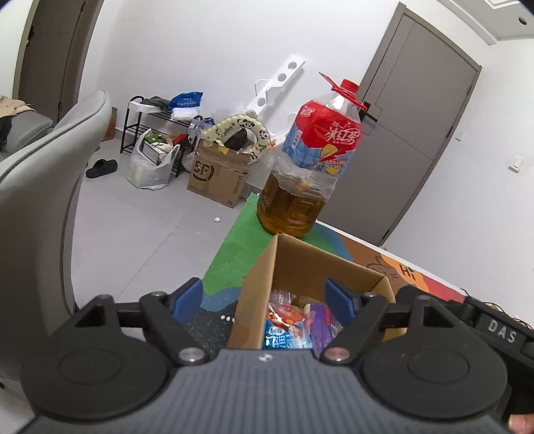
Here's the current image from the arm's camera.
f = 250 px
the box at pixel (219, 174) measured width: 0.39 meters
